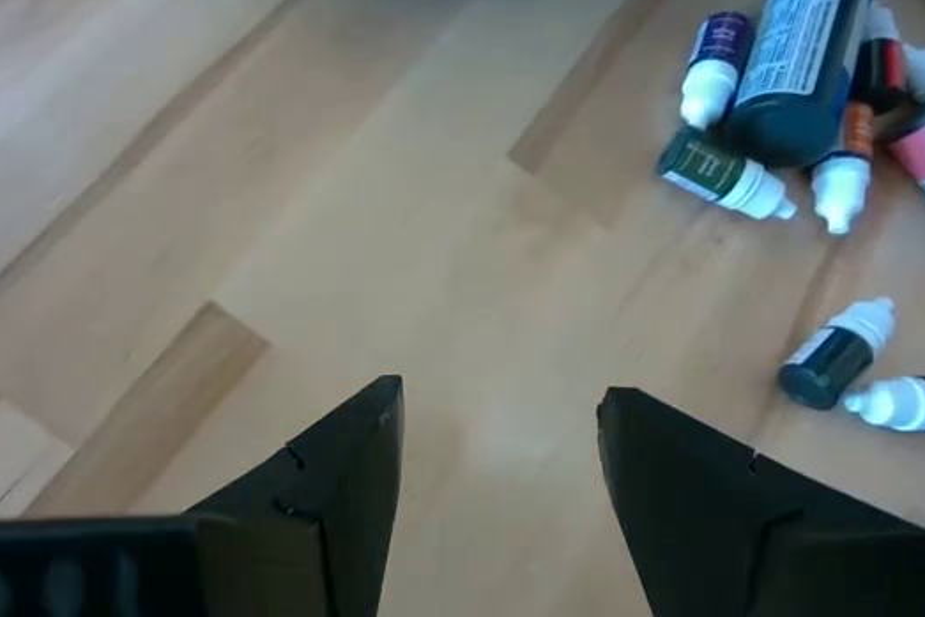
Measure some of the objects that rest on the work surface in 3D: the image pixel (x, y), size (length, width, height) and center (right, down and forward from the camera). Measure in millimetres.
1. small dropper bottle: [817, 373]; [47, 19, 18]; [123, 13, 191] mm
2. small dropper bottle: [692, 161]; [48, 18, 17]; [90, -41, 198] mm
3. small dropper bottle: [718, 59]; [48, 18, 18]; [89, -84, 208] mm

